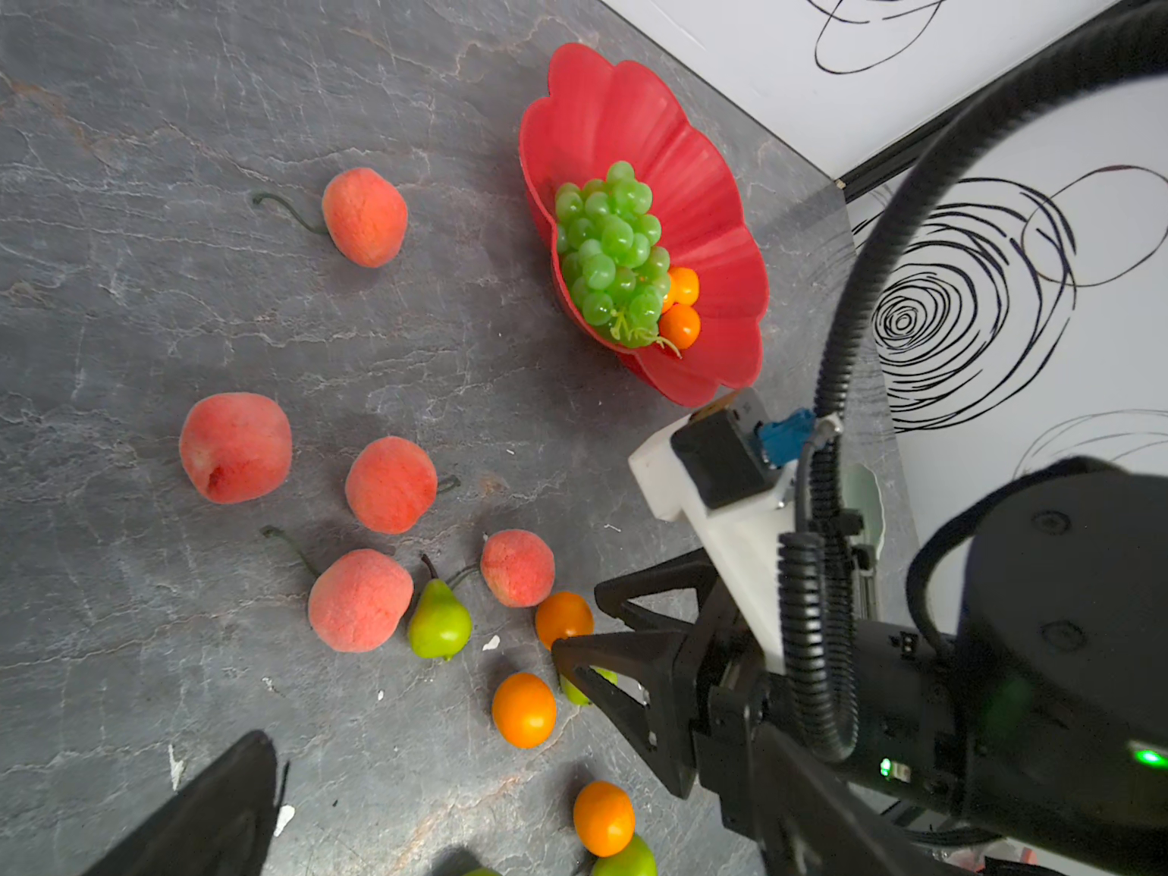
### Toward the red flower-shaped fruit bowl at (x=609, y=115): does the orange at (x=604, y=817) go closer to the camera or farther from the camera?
farther

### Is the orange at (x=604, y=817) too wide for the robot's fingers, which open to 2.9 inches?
no

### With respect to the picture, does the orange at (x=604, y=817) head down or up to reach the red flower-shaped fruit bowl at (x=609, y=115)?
up

